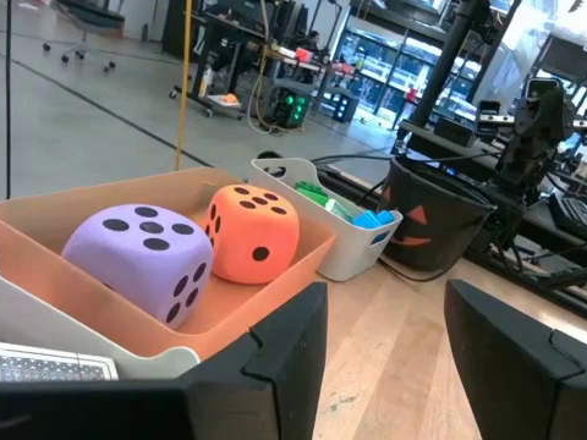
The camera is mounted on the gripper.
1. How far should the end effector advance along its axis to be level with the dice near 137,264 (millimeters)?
about 141 mm
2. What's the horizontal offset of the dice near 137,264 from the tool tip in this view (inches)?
left: 6.0 in
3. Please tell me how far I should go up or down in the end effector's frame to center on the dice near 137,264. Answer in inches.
down: 2.4 in
